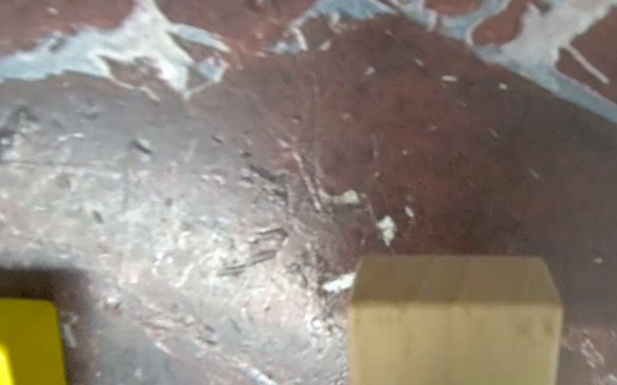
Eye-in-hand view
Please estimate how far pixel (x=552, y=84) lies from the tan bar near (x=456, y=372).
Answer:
Between pixel (x=552, y=84) and the tan bar near (x=456, y=372), the distance is 5.4 cm.
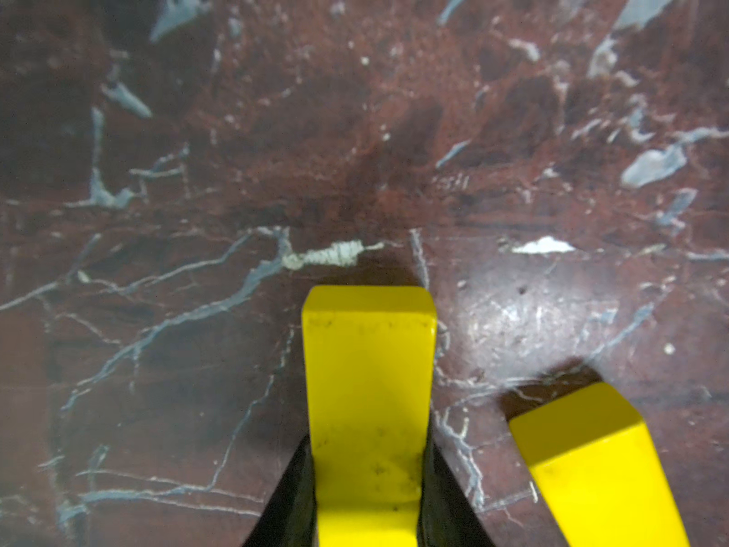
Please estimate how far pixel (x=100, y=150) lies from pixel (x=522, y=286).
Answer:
Between pixel (x=100, y=150) and pixel (x=522, y=286), the distance is 10.5 cm.
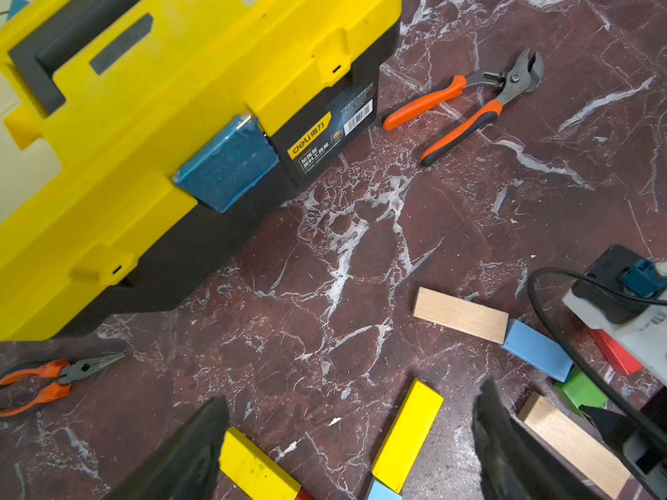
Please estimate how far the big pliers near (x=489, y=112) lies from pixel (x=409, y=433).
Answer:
Between the big pliers near (x=489, y=112) and pixel (x=409, y=433), the distance is 33.0 cm.
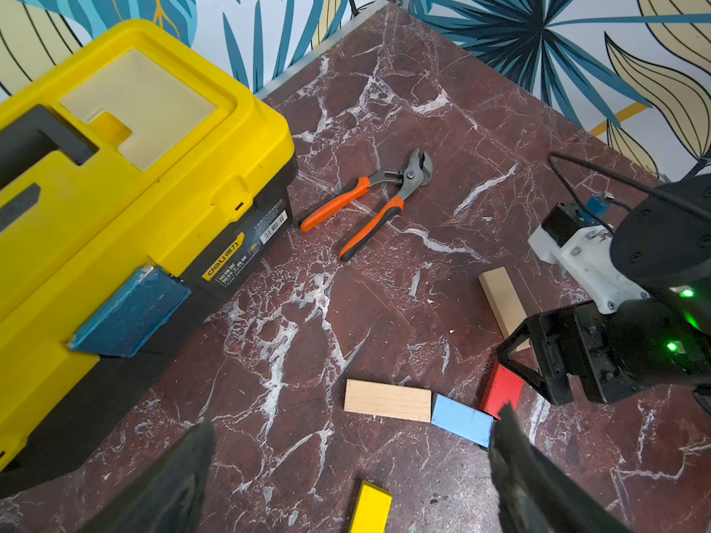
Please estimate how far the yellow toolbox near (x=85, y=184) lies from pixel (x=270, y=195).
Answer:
Between the yellow toolbox near (x=85, y=184) and pixel (x=270, y=195), the distance is 12.7 cm.
